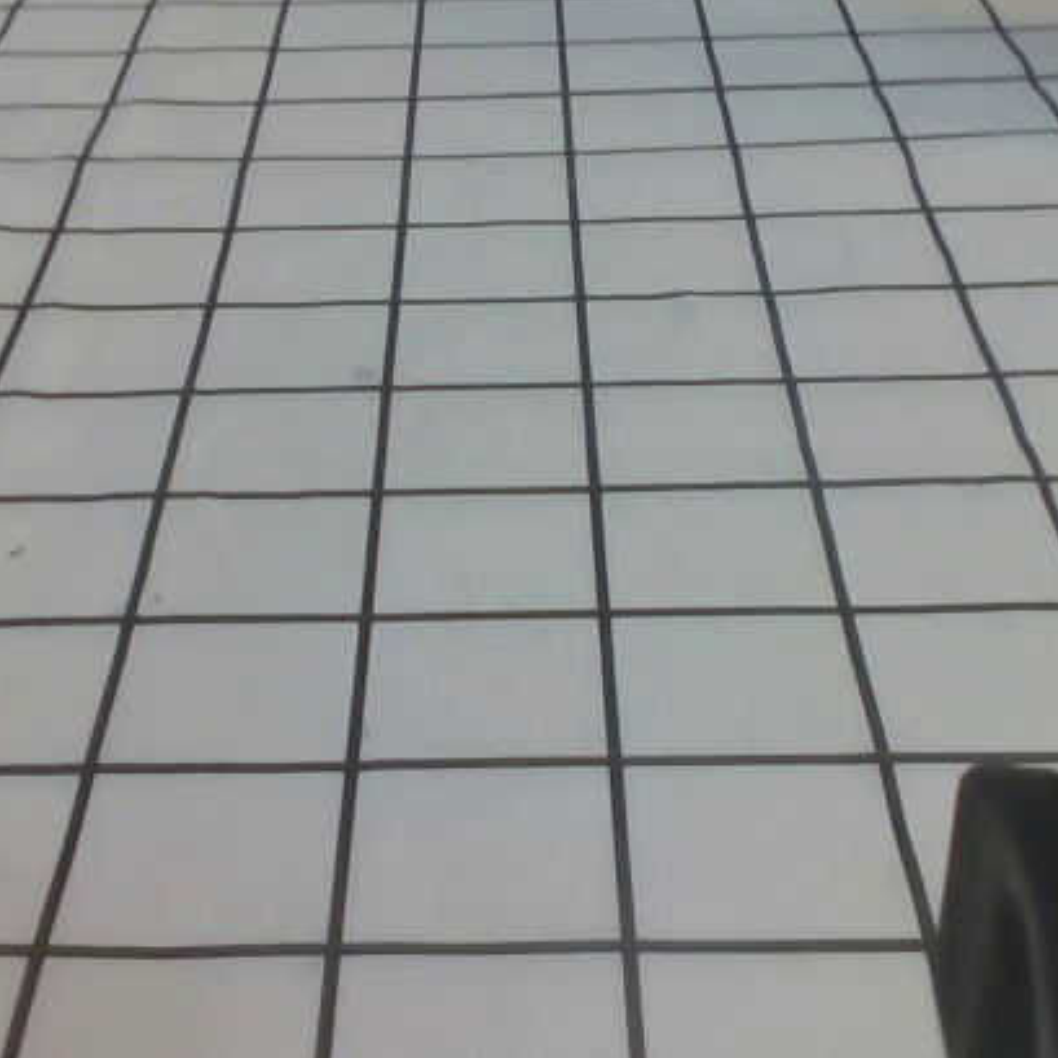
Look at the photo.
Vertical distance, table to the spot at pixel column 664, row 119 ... 0 cm
